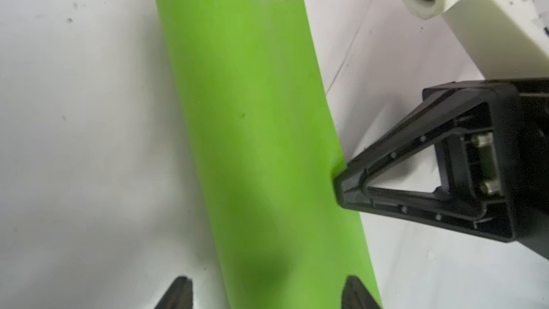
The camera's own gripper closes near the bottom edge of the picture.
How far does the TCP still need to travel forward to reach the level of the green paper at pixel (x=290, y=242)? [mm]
It's 19 millimeters.
